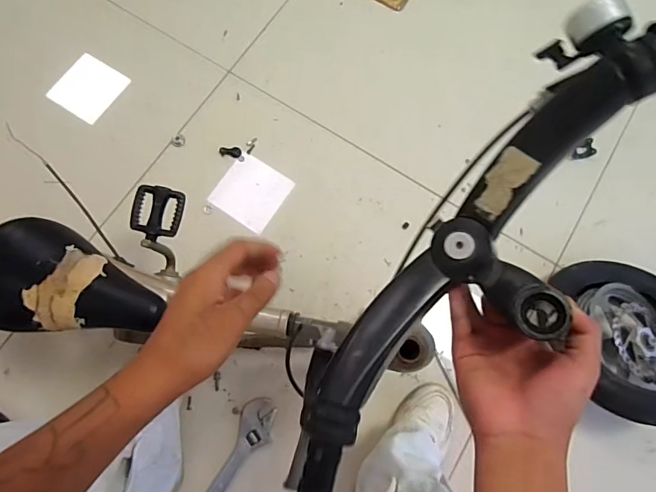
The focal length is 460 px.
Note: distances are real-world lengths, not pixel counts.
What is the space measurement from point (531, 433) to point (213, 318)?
23.0 cm

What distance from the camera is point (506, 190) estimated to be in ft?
1.010

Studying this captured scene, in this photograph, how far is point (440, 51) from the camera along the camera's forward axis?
1031mm

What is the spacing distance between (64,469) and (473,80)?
39.29 inches

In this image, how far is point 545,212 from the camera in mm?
971

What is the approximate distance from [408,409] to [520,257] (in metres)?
0.382

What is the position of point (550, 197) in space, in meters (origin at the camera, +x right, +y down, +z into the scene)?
(0.463, -0.103, 0.976)

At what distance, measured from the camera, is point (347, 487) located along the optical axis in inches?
32.37

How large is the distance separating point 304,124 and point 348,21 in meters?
0.285

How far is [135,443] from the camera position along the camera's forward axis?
59.3cm

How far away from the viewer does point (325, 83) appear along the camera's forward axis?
1.023 meters

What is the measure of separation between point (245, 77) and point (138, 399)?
0.845 m

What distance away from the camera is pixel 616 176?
0.972m

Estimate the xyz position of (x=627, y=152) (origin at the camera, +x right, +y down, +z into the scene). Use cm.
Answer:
(62.0, -19.5, 97.5)

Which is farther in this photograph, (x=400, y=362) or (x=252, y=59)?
(x=252, y=59)

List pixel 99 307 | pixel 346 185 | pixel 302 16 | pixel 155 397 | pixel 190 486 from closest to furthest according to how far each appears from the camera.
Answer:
pixel 155 397 < pixel 99 307 < pixel 190 486 < pixel 346 185 < pixel 302 16

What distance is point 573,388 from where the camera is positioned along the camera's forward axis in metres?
0.331

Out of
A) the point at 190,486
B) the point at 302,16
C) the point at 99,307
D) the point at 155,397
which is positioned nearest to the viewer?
the point at 155,397

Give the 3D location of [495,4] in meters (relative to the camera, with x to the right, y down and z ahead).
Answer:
(0.381, -0.552, 1.041)

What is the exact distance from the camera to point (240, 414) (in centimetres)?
81.2

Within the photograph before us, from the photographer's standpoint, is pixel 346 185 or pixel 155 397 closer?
pixel 155 397

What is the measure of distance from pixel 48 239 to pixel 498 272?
1.636 ft

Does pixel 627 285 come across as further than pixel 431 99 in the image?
No
